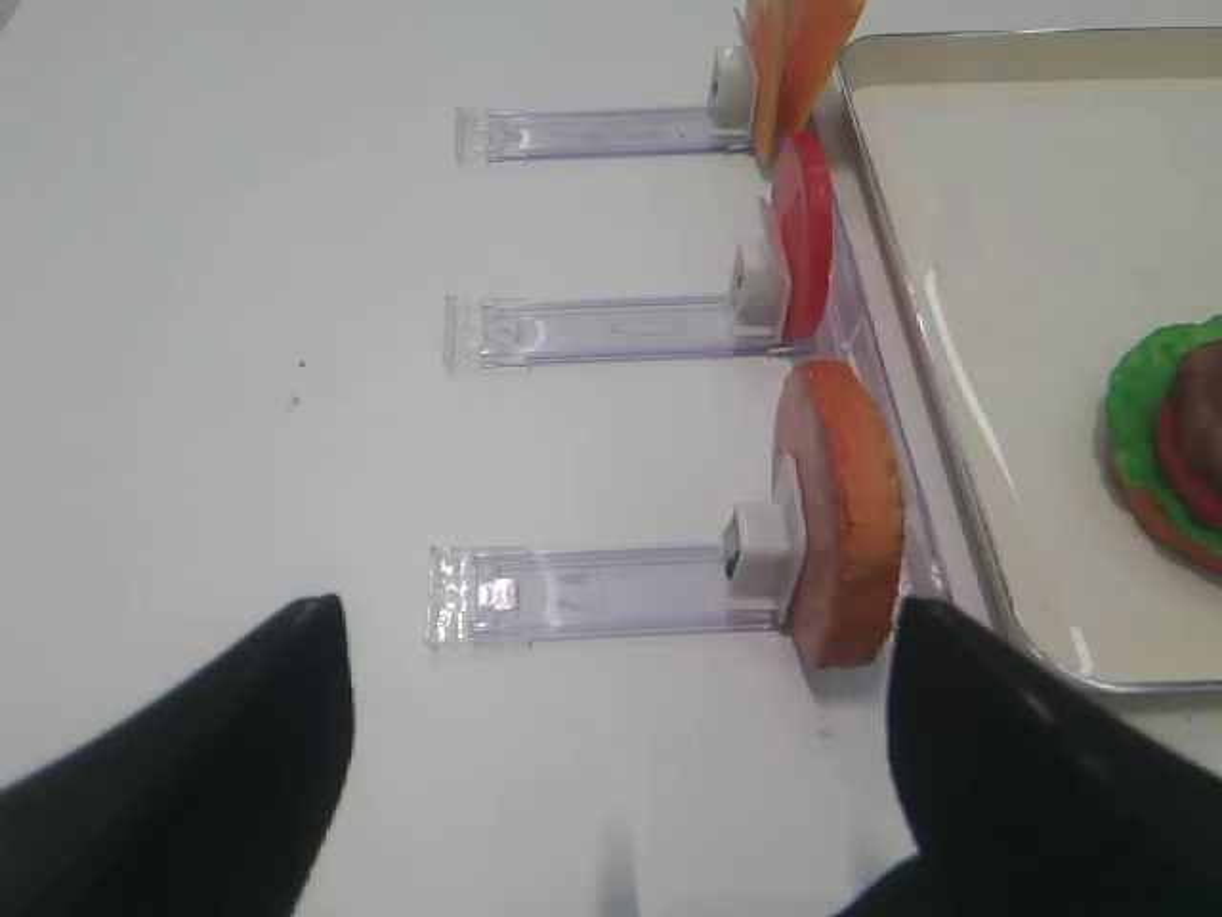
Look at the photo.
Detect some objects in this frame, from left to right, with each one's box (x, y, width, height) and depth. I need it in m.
- clear plastic rail: [426, 544, 357, 106]; 0.340 m
- clear plastic rail: [443, 294, 361, 79]; 0.415 m
- clear plastic rail: [454, 107, 296, 57]; 0.494 m
- orange toy cheese slice: [743, 0, 44, 164]; 0.437 m
- orange toy cheese slice: [775, 0, 90, 141]; 0.413 m
- white tray: [840, 29, 382, 663]; 0.463 m

